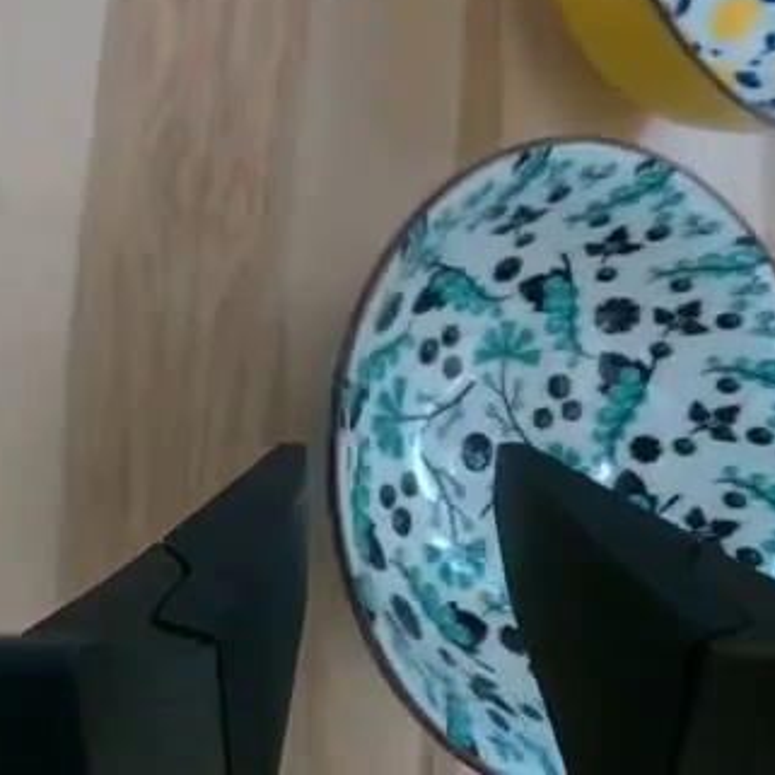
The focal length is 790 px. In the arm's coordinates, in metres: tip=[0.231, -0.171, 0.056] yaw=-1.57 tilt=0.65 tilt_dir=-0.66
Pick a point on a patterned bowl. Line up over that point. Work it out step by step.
Patterned bowl: at (747, 10)
Spot straight below the gripper: (368, 483)
Offset right in the image ~ 0.144 m
Offset up in the image ~ 0.136 m
Image right, in the arm's axes = (cos(yaw), sin(yaw)) = (cos(-1.57), sin(-1.57)) = (0.001, -1.000)
Image up, in the arm's axes = (-sin(yaw), cos(yaw)) = (1.000, 0.001)
Move = offset right * image right + offset up * image up = 0.144 * (0.001, -1.000) + 0.136 * (1.000, 0.001) = (0.136, -0.144) m
New position = tip + move = (0.231, -0.171) + (0.136, -0.144) = (0.367, -0.315) m
Distance to move = sqrt(0.136**2 + (-0.144)**2) = 0.198 m
Already lined up (within 0.02 m)? 0.198 >= 0.02, so no
